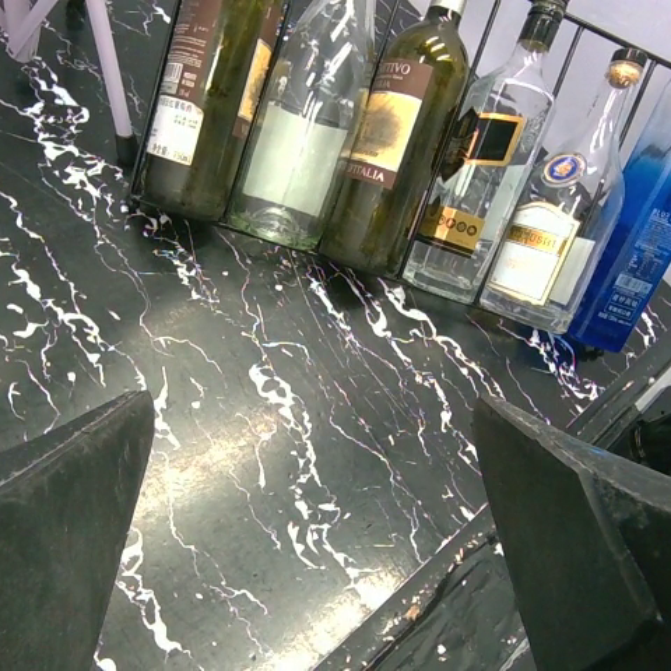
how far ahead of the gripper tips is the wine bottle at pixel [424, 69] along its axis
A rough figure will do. approximately 36 cm
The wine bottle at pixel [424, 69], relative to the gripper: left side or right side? right
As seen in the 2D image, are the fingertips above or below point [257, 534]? above
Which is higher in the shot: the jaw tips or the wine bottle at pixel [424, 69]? the wine bottle at pixel [424, 69]
